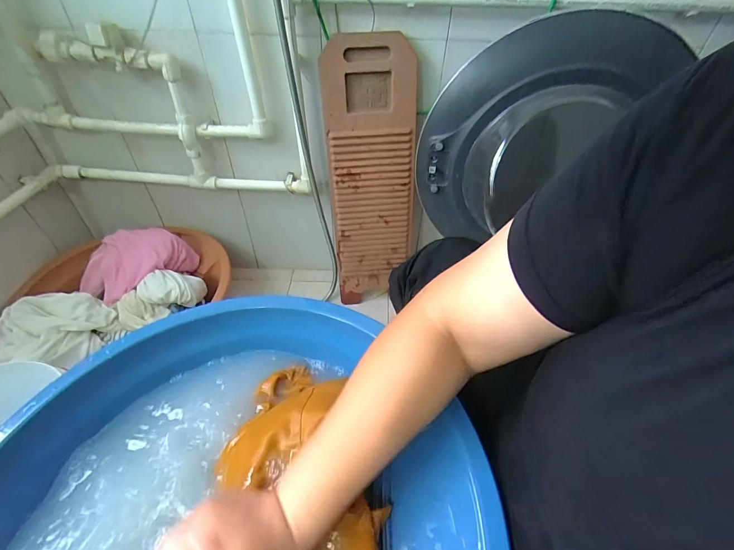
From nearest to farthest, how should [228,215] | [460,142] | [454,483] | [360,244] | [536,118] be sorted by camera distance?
[454,483] → [536,118] → [460,142] → [360,244] → [228,215]

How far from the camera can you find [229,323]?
1.550 ft

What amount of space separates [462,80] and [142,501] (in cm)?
69.2

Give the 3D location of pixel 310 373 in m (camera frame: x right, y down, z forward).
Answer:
(-0.077, 0.135, 0.489)

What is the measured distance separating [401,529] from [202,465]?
233 mm

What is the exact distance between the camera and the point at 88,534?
34.2cm

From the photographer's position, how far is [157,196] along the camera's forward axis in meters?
0.971

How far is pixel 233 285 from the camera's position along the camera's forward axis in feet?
3.582

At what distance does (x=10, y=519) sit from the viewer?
34.6 cm

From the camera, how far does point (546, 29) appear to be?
0.490 meters

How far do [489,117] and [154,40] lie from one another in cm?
72.9

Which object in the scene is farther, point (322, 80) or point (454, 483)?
point (322, 80)

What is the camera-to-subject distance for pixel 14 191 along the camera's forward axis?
860 millimetres

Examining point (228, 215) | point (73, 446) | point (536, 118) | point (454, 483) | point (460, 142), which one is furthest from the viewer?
point (228, 215)

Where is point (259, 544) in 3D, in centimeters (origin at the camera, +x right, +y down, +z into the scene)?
(-7.4, 18.4, 24.4)

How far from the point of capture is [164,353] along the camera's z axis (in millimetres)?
456

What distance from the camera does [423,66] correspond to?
2.351ft

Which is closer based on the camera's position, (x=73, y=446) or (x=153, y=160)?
(x=73, y=446)

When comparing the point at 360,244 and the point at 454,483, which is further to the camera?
the point at 360,244

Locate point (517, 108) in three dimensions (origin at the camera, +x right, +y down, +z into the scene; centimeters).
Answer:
(23.5, -26.0, 54.6)

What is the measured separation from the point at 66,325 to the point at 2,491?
478 millimetres

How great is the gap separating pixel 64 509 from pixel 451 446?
0.390 metres

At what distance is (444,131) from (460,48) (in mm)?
235
